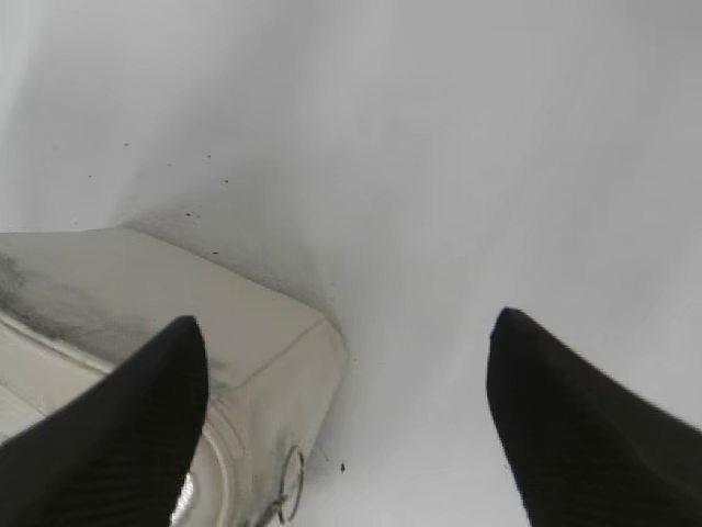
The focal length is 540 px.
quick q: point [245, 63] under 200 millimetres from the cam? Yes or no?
No.

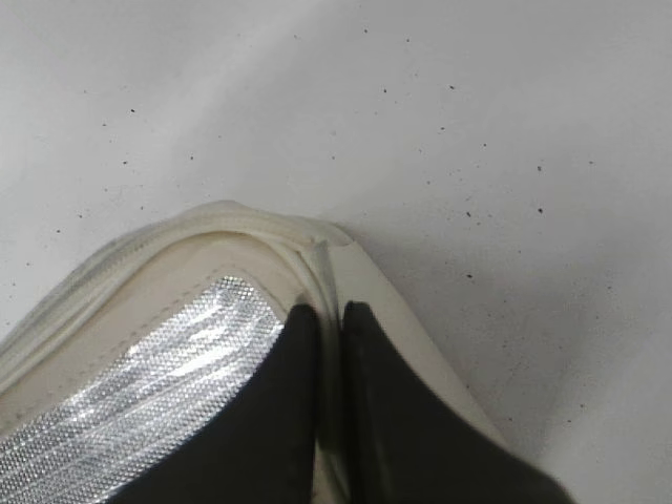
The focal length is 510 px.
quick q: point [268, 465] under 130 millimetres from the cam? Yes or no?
Yes.

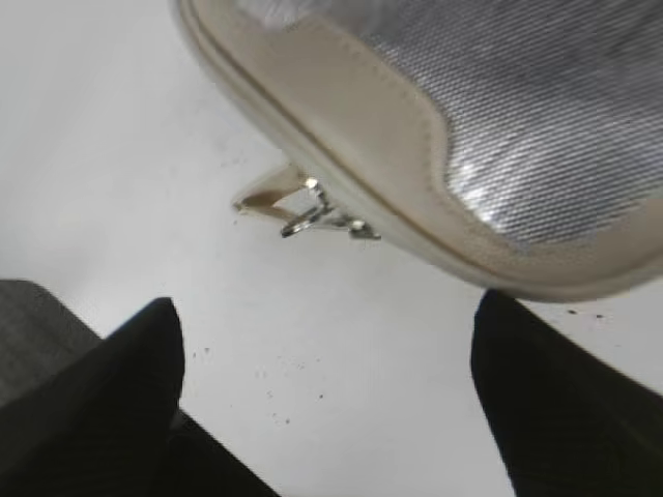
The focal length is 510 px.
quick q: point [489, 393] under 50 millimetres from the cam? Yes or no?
No.

